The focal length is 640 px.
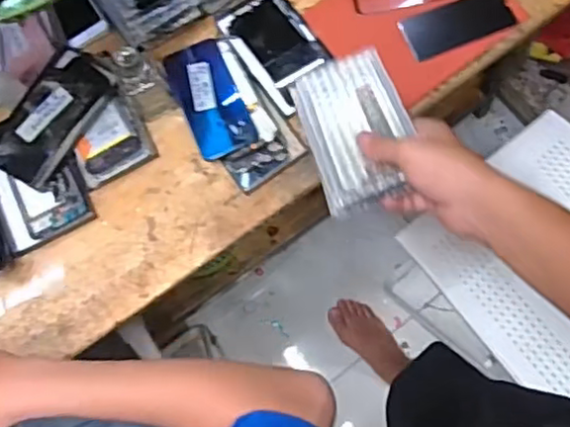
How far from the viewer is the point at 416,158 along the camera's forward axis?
0.509 meters

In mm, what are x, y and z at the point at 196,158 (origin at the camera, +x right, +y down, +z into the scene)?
(-111, -74, 847)

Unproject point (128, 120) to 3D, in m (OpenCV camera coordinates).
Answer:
(-0.196, -0.122, 0.837)

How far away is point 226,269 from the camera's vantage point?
52.74 inches

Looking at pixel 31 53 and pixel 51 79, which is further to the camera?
pixel 31 53

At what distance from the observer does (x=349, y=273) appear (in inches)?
57.37

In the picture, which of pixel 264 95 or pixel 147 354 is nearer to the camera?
pixel 264 95

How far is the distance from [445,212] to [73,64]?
55.1 cm

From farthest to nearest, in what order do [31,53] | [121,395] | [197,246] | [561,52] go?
[561,52]
[31,53]
[197,246]
[121,395]

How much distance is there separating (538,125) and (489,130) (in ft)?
1.446

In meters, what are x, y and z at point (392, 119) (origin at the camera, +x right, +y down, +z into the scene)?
(0.099, -0.087, 0.576)

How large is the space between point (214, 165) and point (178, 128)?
7.5 cm

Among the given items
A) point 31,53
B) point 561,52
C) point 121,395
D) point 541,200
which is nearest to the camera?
point 541,200

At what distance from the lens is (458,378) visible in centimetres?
79.3

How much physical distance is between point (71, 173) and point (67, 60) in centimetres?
15.5

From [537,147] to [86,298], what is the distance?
2.432ft

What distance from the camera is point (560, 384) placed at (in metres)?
0.983

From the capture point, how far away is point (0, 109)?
86.8cm

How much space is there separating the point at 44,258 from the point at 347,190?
446 mm

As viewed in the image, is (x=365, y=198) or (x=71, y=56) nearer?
(x=365, y=198)

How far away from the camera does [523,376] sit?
1009mm

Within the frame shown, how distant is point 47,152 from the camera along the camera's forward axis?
0.823 meters

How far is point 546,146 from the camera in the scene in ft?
3.481
